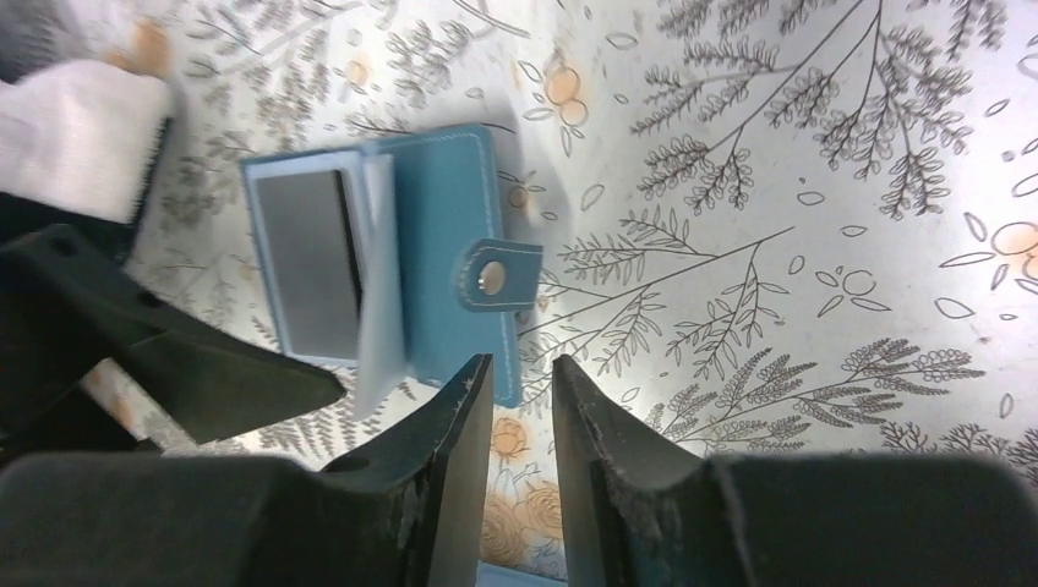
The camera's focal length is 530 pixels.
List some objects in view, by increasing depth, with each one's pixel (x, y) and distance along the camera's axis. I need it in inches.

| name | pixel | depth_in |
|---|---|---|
| blue notebook | [383, 257] | 8.5 |
| white cloth | [80, 136] | 9.4 |

